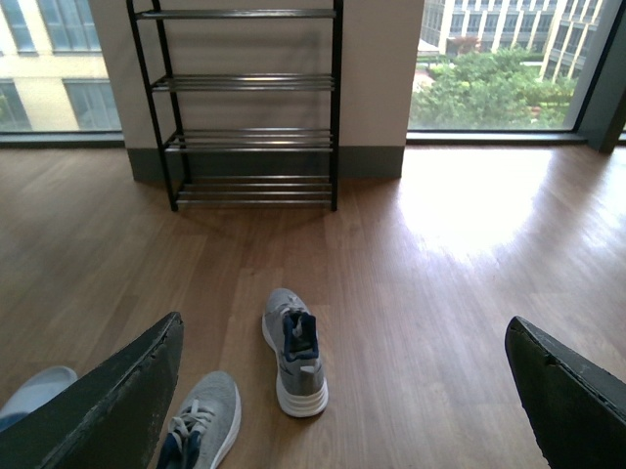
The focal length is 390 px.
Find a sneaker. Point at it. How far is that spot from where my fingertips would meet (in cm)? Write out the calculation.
Where the fingertips would meet: at (343, 326), depth ≈ 10.0 cm
Sneaker: at (290, 332), depth ≈ 57.5 cm
Forward = object depth − fingertip depth = 57.5 − 10.0 = 47.5 cm
Right of the fingertips ≈ -4.2 cm
Down from the fingertips ≈ 11.6 cm
Straight-line distance = √(forward² + right² + down²) = √(47.5² + (-4.2)² + 11.6²) = 49.1 cm
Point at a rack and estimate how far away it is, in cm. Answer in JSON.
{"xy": [199, 190], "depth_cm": 124.8}
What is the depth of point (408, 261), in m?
0.938
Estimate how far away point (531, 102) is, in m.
1.563
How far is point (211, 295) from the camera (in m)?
0.839
